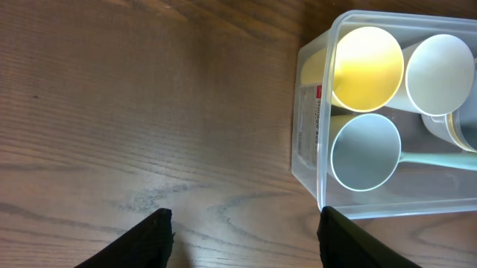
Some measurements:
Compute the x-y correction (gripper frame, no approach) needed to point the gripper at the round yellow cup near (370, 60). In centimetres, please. right 13.5 cm, up 3.1 cm
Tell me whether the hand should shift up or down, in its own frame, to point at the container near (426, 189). down
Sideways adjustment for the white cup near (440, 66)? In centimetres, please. right 19.8 cm
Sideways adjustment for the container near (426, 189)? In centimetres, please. right 28.4 cm
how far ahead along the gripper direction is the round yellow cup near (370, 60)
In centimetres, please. 18.9 cm
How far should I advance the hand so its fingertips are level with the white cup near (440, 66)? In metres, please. 0.174 m
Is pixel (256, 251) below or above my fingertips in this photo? below
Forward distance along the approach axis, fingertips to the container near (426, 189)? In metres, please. 0.222 m
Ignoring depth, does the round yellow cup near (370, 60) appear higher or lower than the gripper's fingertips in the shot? higher
